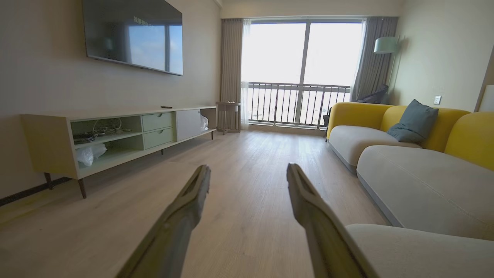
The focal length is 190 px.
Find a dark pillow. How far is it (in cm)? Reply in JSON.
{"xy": [410, 131], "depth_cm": 152.2}
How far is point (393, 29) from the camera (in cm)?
298.9
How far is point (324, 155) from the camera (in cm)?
228.8
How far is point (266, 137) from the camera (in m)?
3.127
